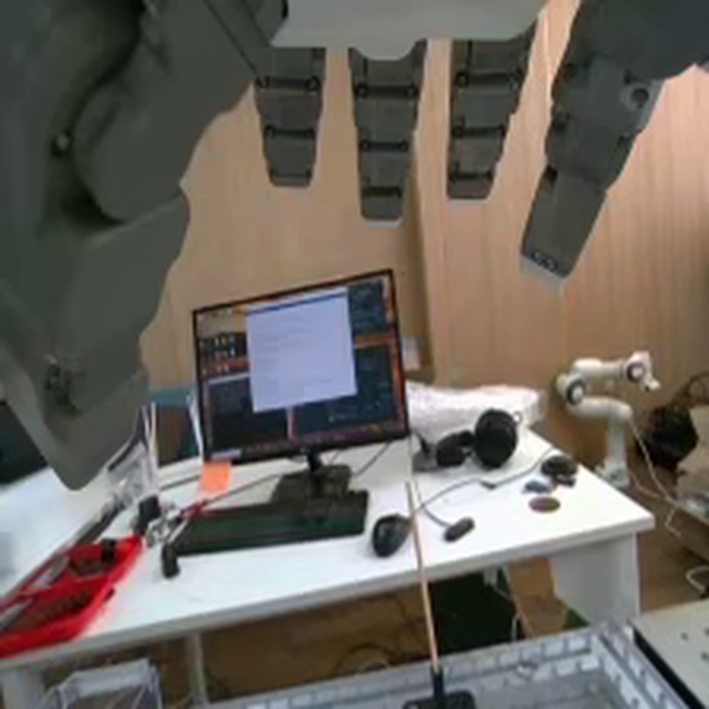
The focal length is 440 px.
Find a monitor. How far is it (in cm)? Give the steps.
Position in the image: (314, 371)
Edges: (196, 385), (401, 364)
Size in the image = √((401 - 196)² + (385 - 364)²) = 206 px
Real size ≈ 53.6 cm
Distance = focal length × real size / size in the image = 440 × 53.6 / 206 = 114.5 cm
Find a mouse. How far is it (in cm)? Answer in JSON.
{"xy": [390, 533], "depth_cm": 80.2}
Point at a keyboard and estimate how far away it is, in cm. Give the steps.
Position in the image: (327, 517)
Edges: (179, 535), (365, 512)
Size in the image = √((365 - 179)² + (535 - 512)²) = 187 px
Real size ≈ 42.6 cm
Distance = focal length × real size / size in the image = 440 × 42.6 / 187 = 100.2 cm
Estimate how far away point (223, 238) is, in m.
2.72
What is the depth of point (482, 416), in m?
1.09
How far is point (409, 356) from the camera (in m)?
2.80
